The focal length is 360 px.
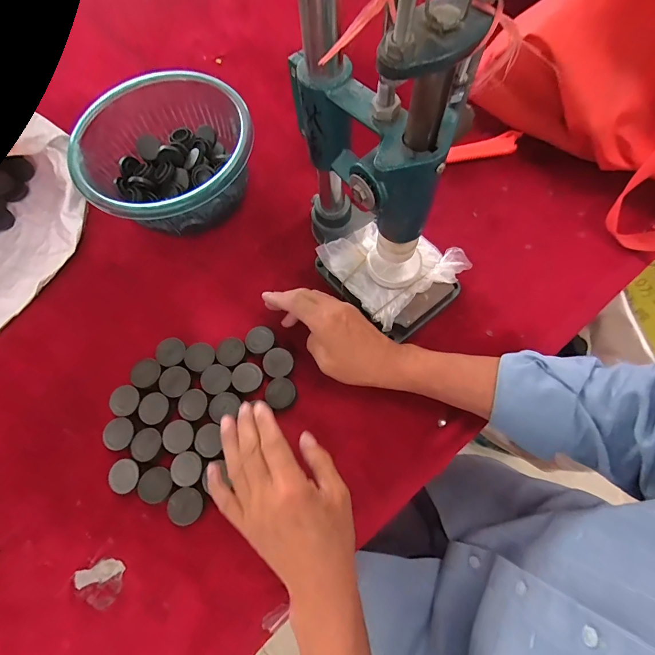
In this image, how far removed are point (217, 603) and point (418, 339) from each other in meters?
0.326

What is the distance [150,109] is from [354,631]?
2.014 feet

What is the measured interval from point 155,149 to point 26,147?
5.62 inches

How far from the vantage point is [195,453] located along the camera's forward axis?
36.5 cm

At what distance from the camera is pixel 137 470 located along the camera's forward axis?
0.363m

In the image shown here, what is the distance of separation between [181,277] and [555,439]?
447 mm

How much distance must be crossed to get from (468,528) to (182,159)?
0.616m

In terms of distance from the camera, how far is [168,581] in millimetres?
340

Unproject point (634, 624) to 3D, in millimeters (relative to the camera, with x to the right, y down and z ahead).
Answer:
(180, 174, 211)

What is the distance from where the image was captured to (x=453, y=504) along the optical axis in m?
0.476

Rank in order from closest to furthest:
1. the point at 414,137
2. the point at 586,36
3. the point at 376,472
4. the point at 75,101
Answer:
the point at 414,137
the point at 376,472
the point at 586,36
the point at 75,101

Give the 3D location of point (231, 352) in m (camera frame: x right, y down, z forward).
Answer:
(-0.107, 0.028, 0.400)

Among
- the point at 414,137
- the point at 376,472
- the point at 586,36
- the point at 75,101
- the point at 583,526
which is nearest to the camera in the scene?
the point at 414,137

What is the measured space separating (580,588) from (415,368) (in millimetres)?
196

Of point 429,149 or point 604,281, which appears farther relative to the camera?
point 604,281

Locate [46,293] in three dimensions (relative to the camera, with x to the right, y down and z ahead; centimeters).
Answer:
(-35.3, -4.3, 45.2)

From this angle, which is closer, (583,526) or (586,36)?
(583,526)

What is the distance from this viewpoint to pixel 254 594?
333 mm

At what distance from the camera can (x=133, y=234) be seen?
18.65 inches

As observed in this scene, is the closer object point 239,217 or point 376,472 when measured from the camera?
point 376,472

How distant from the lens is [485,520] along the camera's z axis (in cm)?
46.1

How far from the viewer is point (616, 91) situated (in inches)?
16.13

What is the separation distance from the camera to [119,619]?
33.2 cm
